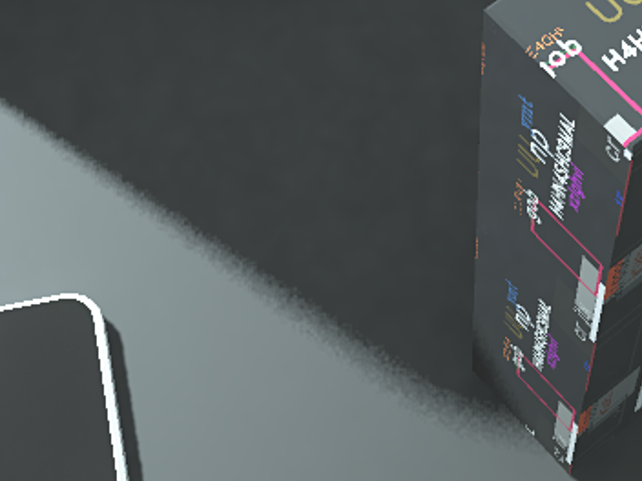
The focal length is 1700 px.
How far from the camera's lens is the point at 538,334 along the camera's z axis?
395 mm

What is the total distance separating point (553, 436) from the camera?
0.44 metres

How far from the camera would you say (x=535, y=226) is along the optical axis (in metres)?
0.35

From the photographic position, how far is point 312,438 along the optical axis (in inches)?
17.95

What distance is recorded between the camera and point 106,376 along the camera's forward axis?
0.46m
